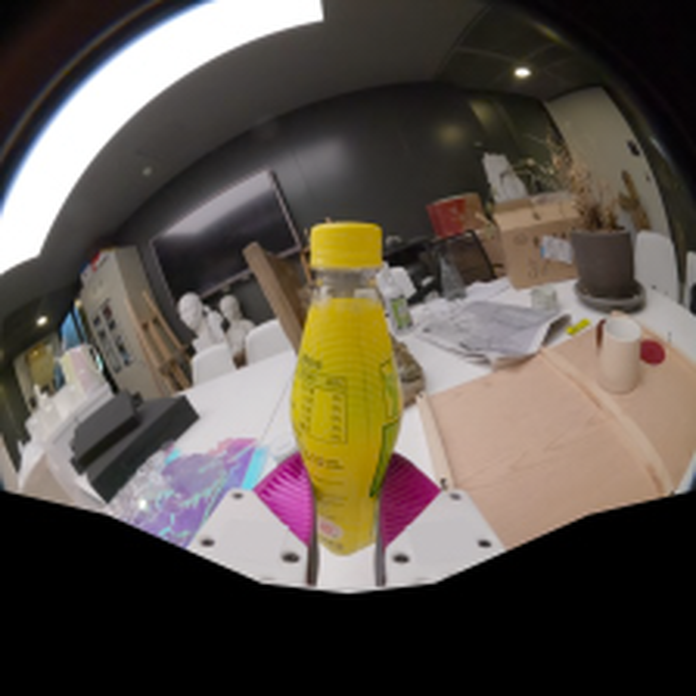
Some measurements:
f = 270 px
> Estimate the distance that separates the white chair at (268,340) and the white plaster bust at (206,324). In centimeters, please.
about 114.3 cm
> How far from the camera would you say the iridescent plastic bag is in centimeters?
about 39.9 cm
